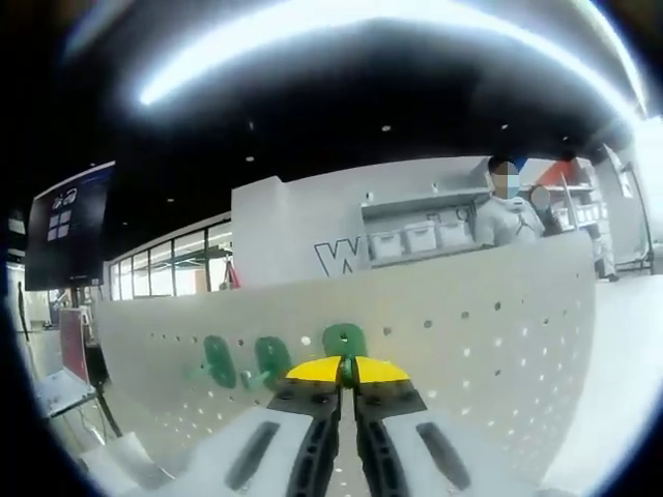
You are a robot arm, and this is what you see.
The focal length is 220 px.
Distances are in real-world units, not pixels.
Straight-line distance, the point at (476, 406) to the point at (333, 206): 2.74 metres.
Straight-line distance, the point at (464, 195) to the point at (469, 162): 0.91 metres.
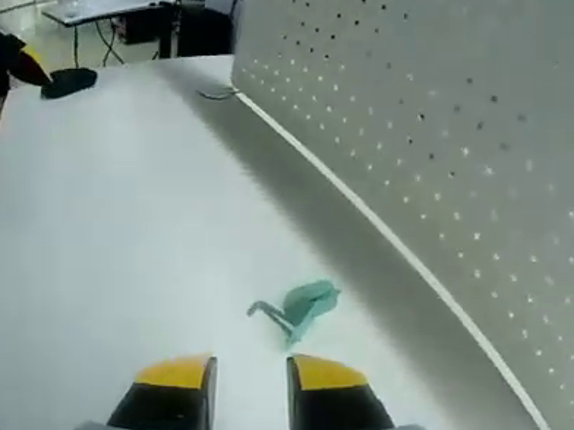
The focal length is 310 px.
Straight-line distance, the point at (59, 246) to the point at (463, 65): 0.36 metres.
Straight-line distance, the point at (169, 97) to the point at (397, 44): 0.34 metres.
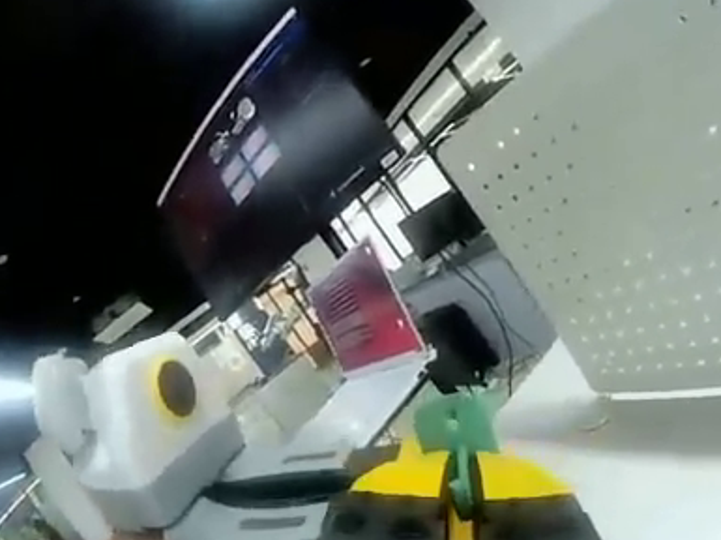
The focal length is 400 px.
Straight-line distance, the point at (647, 205) to the point at (534, 269): 0.16 metres.
Straight-line distance, the point at (235, 21) to the point at (360, 94): 2.14 metres.
